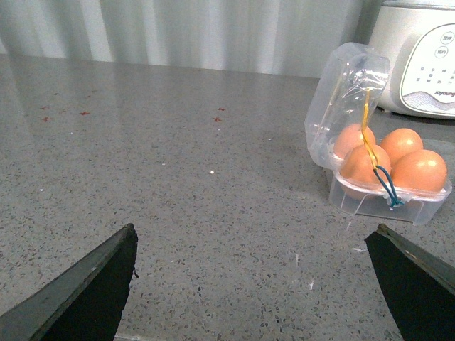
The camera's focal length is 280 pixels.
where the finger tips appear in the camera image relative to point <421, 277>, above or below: above
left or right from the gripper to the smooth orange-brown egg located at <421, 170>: right
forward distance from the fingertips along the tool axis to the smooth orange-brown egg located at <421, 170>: 5 in
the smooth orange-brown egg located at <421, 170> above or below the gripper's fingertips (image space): above
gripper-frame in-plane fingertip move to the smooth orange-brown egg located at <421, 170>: 6 in right, 2 in down
